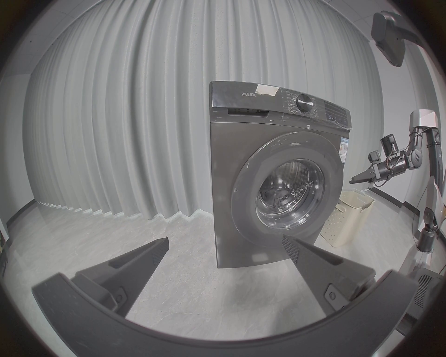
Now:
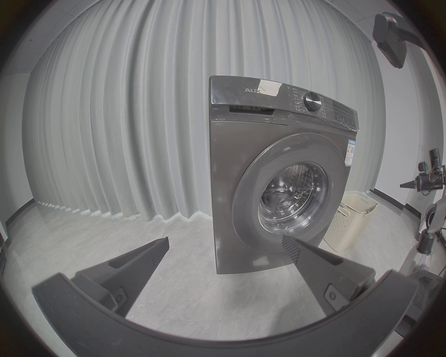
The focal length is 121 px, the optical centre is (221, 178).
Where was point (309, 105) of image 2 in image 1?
[301, 106]
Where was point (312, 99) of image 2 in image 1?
[304, 101]
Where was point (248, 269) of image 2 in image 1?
[248, 263]
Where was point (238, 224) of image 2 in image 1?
[237, 217]
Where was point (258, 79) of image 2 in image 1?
[255, 84]
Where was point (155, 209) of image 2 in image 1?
[156, 208]
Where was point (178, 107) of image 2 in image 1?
[179, 108]
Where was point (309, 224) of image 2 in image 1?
[306, 220]
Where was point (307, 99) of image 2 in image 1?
[299, 101]
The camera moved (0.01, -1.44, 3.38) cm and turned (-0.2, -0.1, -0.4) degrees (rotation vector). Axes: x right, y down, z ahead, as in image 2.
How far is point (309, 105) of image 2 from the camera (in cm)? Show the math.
In image 1: (301, 106)
Lens distortion: too large to triangulate
Depth by eye ≈ 26.3 cm
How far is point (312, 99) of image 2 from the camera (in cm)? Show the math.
In image 1: (304, 101)
Lens distortion: too large to triangulate
Depth by eye ≈ 26.0 cm
